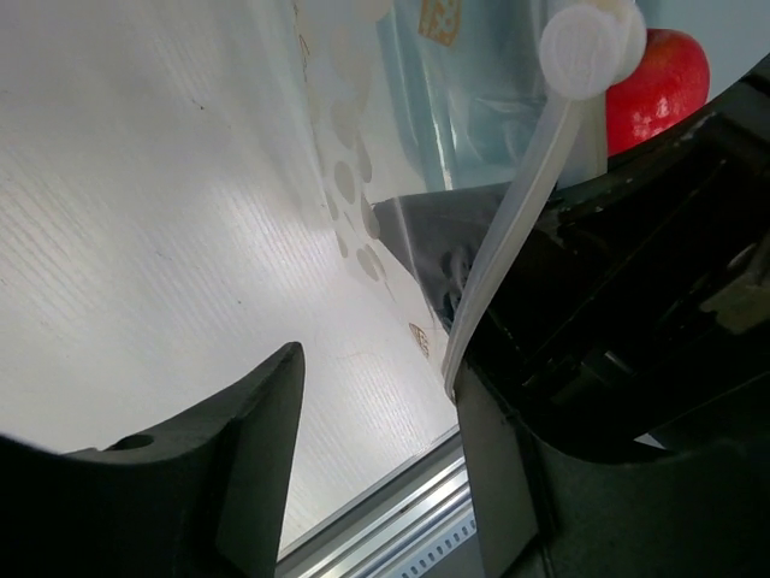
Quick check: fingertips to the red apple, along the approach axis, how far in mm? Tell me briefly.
Around 175 millimeters to go.
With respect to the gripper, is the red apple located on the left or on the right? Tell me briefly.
The answer is right.
